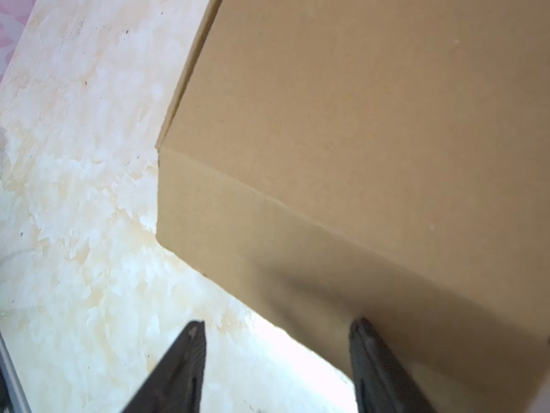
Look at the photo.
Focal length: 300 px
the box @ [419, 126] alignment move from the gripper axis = Right by 0.044 meters and up by 0.056 meters.
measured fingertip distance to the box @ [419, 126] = 0.075 meters.
